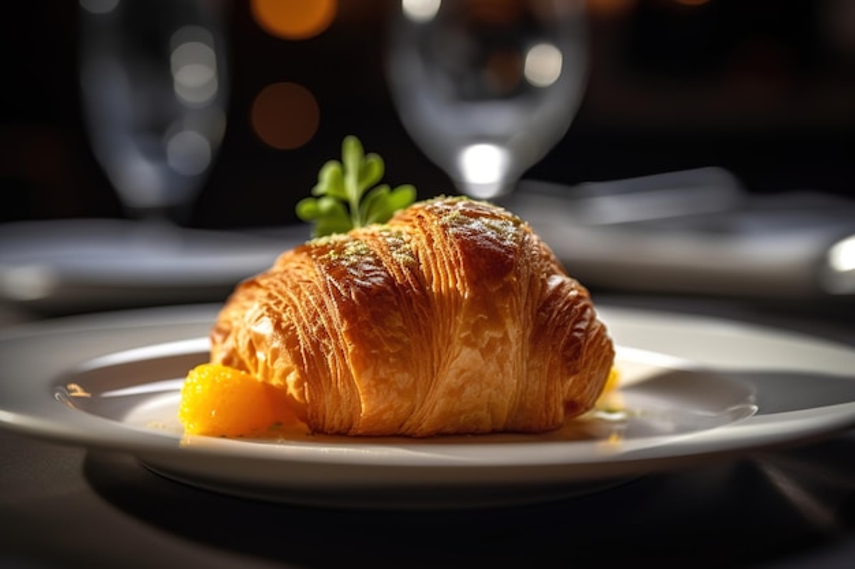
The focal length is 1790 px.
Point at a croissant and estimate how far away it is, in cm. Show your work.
Position in the image: (421, 326)
Endpoints: (216, 321), (607, 334)
Size in the image = sqrt((607 - 216)^2 + (334 - 321)^2) = 391 px
Actual size ≈ 11.3 cm
Depth = focal length * actual size / size in the image = 1790 * 11.3 / 391 = 51.7 cm
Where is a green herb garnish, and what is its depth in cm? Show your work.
Position in the image: (351, 193)
Endpoints: (297, 216), (410, 184)
Size in the image = sqrt((410 - 297)^2 + (216 - 184)^2) = 117 px
Actual size ≈ 3.8 cm
Depth = focal length * actual size / size in the image = 1790 * 3.8 / 117 = 58.1 cm
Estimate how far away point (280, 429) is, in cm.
51.3
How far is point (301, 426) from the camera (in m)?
0.517
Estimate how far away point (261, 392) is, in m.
0.511
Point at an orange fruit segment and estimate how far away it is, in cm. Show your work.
Position in the image: (232, 404)
Endpoints: (182, 395), (301, 422)
Size in the image = sqrt((301 - 182)^2 + (422 - 395)^2) = 122 px
Actual size ≈ 3.4 cm
Depth = focal length * actual size / size in the image = 1790 * 3.4 / 122 = 49.9 cm
